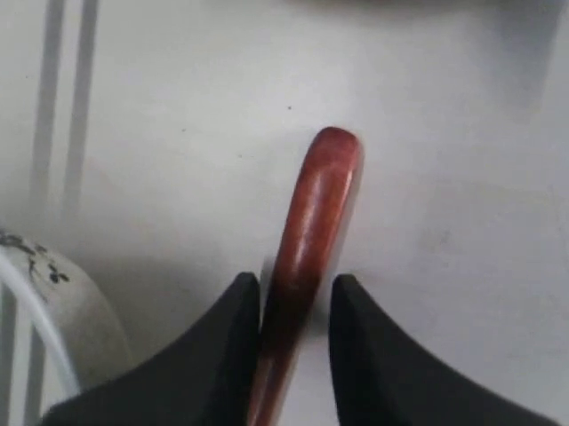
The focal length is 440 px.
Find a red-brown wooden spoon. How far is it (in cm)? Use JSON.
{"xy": [329, 172], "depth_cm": 11.9}
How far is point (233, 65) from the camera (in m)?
0.14
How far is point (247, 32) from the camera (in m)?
0.13
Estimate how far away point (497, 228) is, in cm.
11.8
